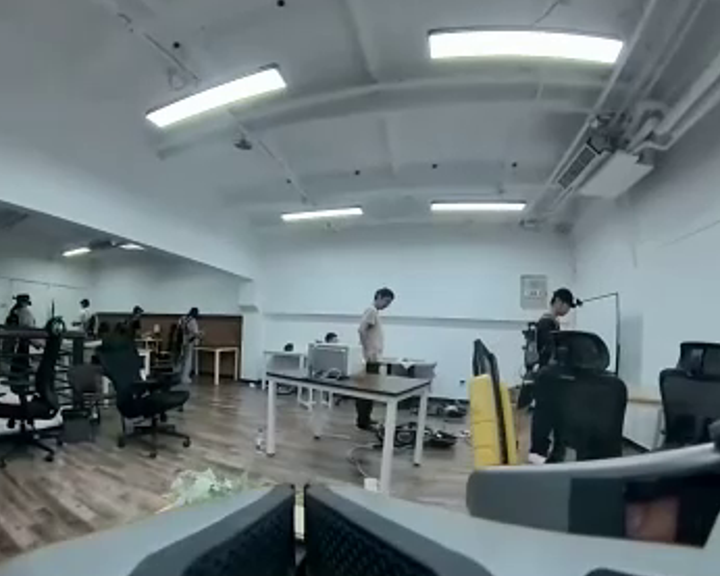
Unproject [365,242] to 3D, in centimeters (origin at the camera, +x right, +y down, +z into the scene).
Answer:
(10.0, -82.0, 571.9)

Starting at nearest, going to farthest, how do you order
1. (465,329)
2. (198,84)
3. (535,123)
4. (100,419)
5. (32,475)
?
1. (32,475)
2. (198,84)
3. (100,419)
4. (535,123)
5. (465,329)

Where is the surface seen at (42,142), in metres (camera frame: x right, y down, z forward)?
(-2.790, -1.507, 1.936)

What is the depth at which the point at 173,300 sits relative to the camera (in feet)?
19.269

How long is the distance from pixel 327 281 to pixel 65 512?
5.064 metres

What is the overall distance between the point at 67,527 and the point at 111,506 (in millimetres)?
304

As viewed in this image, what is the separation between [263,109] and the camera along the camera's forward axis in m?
3.017

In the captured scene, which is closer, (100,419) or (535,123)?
(100,419)

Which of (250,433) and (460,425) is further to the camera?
(460,425)

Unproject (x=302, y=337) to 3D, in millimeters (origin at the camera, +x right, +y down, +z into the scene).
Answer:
(-1043, 914, 5682)

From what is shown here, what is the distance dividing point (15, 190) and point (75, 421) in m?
2.129

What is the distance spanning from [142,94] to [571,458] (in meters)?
4.416

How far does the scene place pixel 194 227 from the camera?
4.211 metres

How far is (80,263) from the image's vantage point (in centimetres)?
491.8

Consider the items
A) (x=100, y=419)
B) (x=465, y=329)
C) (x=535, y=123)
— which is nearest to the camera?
(x=100, y=419)

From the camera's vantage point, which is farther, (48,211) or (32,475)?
(48,211)

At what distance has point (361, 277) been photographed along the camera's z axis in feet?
18.559

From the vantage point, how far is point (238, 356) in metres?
5.669

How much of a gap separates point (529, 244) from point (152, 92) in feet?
18.540

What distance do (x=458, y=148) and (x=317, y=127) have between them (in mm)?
1719

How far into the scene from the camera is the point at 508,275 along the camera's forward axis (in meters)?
5.218

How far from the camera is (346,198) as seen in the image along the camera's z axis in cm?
487.1

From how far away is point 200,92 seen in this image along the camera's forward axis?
1.895 m
